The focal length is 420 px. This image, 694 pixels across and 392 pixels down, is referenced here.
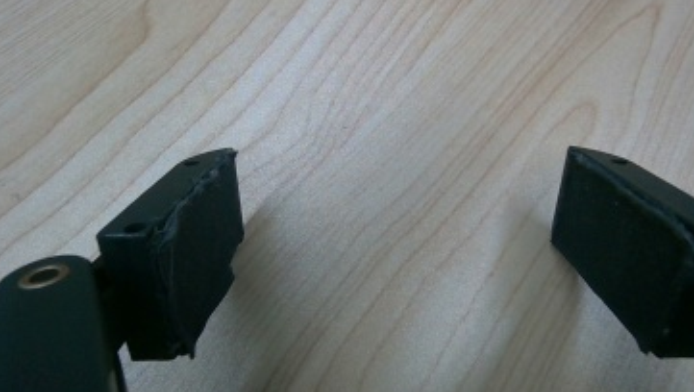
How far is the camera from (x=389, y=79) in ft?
0.391

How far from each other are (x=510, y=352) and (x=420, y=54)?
3.32 inches

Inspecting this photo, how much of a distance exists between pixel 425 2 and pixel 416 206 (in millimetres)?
71

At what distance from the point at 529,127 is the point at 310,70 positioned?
0.064 meters

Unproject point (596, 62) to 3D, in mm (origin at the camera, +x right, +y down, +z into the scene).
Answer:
(75, -40, 119)

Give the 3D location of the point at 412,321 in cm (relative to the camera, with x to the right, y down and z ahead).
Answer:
(1.5, 2.8, 9.3)

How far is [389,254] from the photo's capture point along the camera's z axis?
99mm

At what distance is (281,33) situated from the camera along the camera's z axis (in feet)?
0.420

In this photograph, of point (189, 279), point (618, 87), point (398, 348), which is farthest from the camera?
point (618, 87)

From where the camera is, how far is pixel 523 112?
4.45 inches

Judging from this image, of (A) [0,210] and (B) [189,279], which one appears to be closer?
(B) [189,279]

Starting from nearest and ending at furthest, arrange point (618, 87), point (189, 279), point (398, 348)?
point (189, 279)
point (398, 348)
point (618, 87)

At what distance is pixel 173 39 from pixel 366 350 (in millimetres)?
107

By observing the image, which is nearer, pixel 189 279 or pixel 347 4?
pixel 189 279

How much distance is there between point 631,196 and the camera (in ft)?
0.209

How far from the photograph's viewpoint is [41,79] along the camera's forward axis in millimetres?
124

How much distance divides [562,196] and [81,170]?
11.8 centimetres

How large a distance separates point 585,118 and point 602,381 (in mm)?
67

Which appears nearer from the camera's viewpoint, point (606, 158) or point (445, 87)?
point (606, 158)

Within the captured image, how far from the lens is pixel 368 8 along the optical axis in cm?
13.1

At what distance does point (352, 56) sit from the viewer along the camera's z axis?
0.404ft

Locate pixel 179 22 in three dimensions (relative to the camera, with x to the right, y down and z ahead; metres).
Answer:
(-0.052, -0.055, 0.131)

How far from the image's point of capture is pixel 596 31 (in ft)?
0.405
